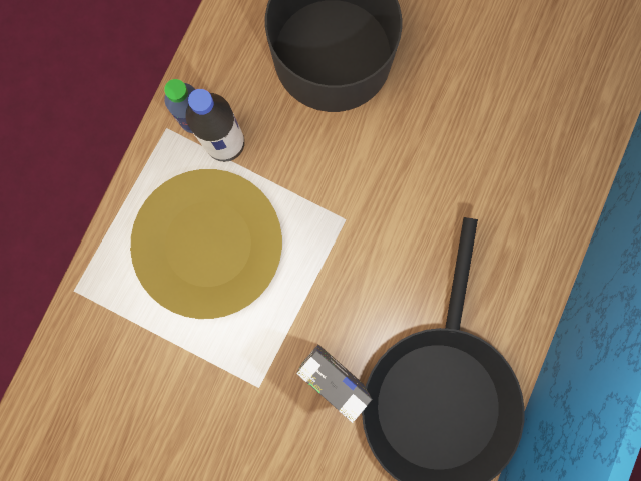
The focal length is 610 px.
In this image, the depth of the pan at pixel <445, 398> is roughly 926 mm.
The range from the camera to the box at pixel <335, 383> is 755 mm.
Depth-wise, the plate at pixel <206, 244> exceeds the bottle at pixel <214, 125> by 129 mm.
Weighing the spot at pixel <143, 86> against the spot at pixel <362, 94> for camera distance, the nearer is the spot at pixel <362, 94>.
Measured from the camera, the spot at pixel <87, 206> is 1784 mm away.
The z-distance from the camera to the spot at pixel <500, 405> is 920 mm.
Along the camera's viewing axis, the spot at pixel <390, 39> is 979 mm out.
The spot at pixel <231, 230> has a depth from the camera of 960 mm.
